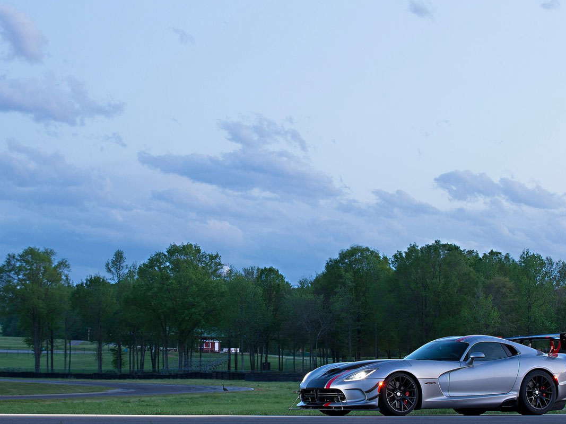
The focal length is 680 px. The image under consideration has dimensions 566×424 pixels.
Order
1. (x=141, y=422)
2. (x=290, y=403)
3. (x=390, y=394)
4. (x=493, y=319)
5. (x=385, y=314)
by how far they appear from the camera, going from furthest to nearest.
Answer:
(x=385, y=314) → (x=493, y=319) → (x=290, y=403) → (x=390, y=394) → (x=141, y=422)

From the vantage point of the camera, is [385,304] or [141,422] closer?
[141,422]

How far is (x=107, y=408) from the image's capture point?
24.9m

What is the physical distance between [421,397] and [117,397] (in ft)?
97.5

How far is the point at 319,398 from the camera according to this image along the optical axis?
11.9m

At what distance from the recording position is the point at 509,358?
42.3 ft

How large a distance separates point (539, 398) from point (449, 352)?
195cm

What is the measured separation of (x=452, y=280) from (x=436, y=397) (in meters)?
64.3

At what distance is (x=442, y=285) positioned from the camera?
245 feet

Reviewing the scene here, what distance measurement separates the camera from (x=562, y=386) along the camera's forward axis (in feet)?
42.8

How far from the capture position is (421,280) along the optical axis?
75783 mm

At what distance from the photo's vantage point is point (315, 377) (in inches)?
485

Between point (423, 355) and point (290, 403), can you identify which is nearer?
point (423, 355)

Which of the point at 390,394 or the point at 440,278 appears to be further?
the point at 440,278

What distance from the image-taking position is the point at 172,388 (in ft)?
171

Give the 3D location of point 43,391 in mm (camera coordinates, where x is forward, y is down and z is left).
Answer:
(49003, 12928, 17165)

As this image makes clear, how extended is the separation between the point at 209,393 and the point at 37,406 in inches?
529

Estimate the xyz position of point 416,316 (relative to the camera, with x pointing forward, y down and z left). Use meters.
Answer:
(75.85, 11.68, -14.91)

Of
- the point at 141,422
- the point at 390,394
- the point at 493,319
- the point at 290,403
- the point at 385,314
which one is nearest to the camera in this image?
the point at 141,422

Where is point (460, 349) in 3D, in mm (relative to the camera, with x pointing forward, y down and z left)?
(12742, 2583, -3346)

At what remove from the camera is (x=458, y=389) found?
12205 millimetres

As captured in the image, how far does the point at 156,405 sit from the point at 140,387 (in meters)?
28.5

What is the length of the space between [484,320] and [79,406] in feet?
152
